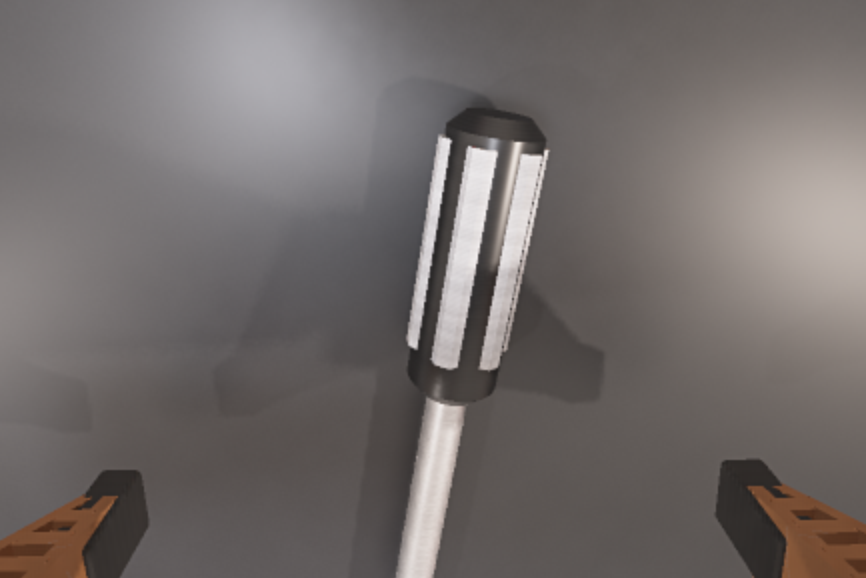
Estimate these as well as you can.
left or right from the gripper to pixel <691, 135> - Right
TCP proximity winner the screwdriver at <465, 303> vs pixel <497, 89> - The screwdriver at <465, 303>
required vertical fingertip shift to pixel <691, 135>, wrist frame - 6.4cm up
